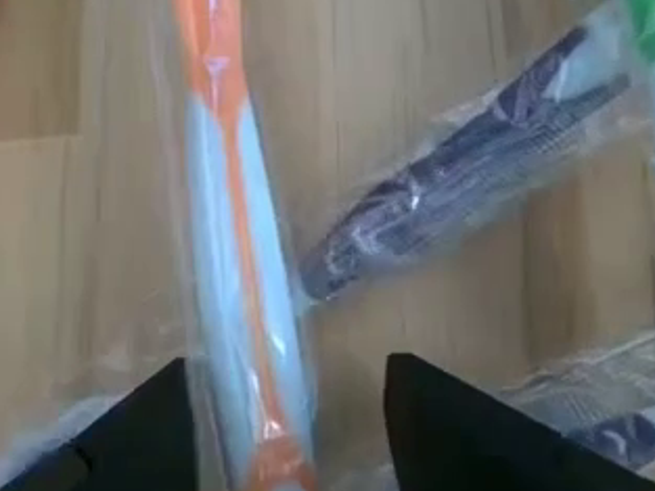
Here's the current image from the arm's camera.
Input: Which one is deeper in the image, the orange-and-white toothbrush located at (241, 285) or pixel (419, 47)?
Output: pixel (419, 47)
